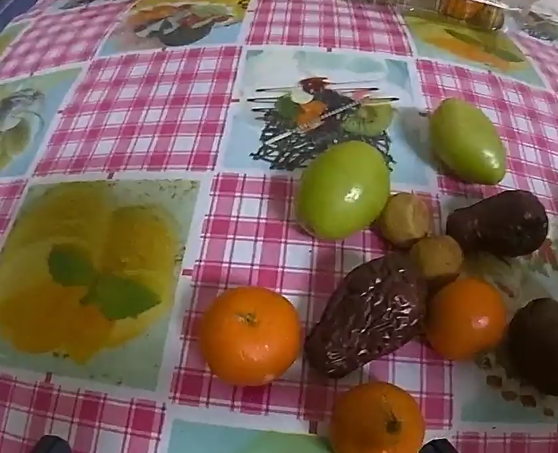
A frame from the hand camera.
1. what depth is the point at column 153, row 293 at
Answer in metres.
The point at column 153, row 293 appears at a camera distance of 0.186 m.
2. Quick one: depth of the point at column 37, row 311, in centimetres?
The depth of the point at column 37, row 311 is 18.0 cm.
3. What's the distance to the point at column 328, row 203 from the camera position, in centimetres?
The point at column 328, row 203 is at a depth of 17.8 cm.
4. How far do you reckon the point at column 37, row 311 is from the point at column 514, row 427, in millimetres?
The point at column 37, row 311 and the point at column 514, row 427 are 239 mm apart.
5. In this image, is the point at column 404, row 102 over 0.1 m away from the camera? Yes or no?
Yes
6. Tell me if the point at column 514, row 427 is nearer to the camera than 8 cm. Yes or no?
No
